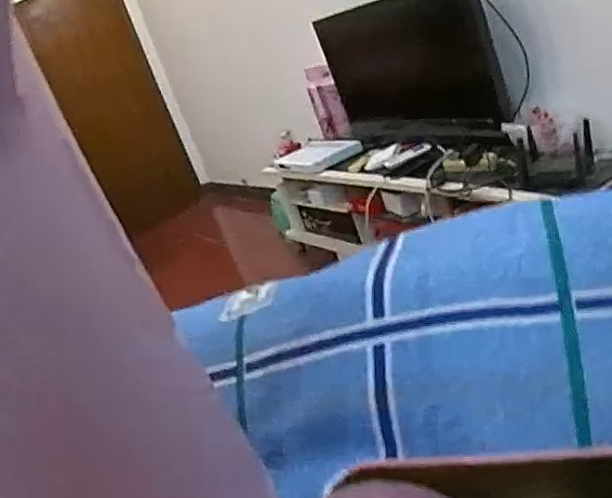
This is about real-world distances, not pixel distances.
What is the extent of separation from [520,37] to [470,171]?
44.8cm

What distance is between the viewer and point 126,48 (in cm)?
398.1

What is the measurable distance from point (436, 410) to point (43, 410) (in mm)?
139

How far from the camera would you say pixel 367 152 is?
203.9 cm

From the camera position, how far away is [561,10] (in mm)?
1325

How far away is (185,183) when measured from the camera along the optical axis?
14.244 feet

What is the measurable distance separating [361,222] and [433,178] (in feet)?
1.81

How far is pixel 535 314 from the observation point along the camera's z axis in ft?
0.66

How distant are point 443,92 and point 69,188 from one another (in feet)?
5.48

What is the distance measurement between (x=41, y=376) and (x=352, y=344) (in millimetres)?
137

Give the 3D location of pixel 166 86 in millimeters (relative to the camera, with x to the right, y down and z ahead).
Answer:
(-1063, -1265, 4139)

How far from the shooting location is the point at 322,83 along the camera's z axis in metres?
2.26

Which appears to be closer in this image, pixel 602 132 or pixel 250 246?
pixel 602 132

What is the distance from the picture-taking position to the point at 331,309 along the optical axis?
25.1 centimetres

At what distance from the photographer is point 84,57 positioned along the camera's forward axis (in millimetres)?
3839

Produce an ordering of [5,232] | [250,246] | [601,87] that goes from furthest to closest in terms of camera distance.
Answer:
1. [250,246]
2. [601,87]
3. [5,232]

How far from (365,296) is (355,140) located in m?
1.97

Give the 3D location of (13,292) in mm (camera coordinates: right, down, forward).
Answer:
(-72, 7, 127)

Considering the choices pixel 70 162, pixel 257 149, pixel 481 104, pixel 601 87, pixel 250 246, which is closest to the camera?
pixel 70 162

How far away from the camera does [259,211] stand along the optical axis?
354.4 centimetres

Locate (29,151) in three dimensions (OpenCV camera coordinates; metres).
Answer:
(-0.073, -0.029, 0.138)

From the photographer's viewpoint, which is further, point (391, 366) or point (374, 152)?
point (374, 152)
